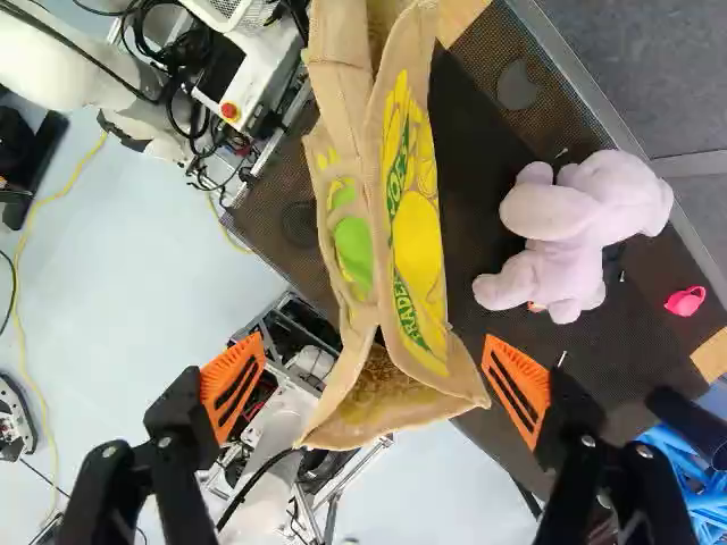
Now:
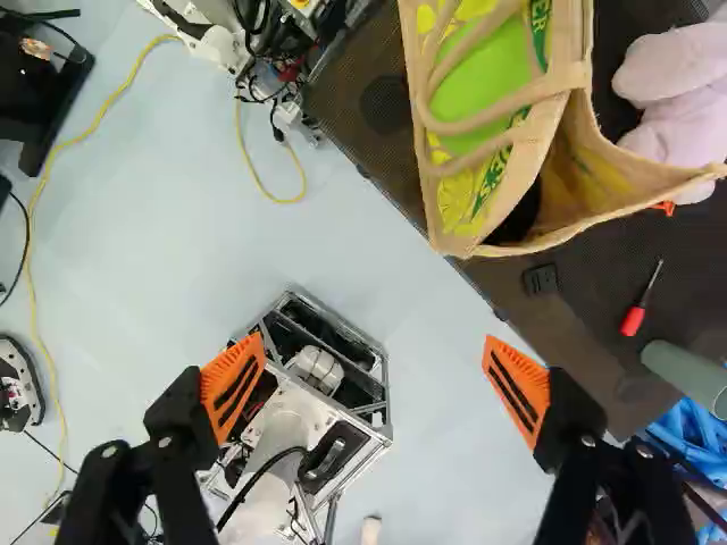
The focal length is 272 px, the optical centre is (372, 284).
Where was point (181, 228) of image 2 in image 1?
[156, 276]
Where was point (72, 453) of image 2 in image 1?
[63, 478]
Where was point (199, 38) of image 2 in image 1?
[141, 151]
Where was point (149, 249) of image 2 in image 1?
[127, 295]
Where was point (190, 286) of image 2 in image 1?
[166, 329]
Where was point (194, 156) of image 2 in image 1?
[166, 210]
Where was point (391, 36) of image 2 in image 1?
[301, 169]
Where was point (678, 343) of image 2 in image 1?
hidden
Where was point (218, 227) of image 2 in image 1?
[191, 275]
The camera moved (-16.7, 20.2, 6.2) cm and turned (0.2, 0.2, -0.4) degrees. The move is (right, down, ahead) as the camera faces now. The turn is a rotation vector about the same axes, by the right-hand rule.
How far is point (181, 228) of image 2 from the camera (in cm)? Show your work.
Match in image 1: (156, 276)
Lens distortion: small
With the camera's turn undone = (156, 276) rotated by (-0.2, -0.2, 0.4) degrees = (155, 275)
Shift in y = 275 - 228 = 47 px
Pixels from centre = 275 - 284 = -9 px
Depth = (focal length · move down - pixels from centre · move ahead) / shift = (272 · 20.2 - (-9) · 6.2) / 47 = (5494.4 - (-55.8)) / 47 = 5550.2 / 47 = 118.1 cm
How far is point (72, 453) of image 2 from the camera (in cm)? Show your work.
Match in image 1: (63, 478)
Lens distortion: too large to triangulate
Depth by eye ≈ 151.4 cm
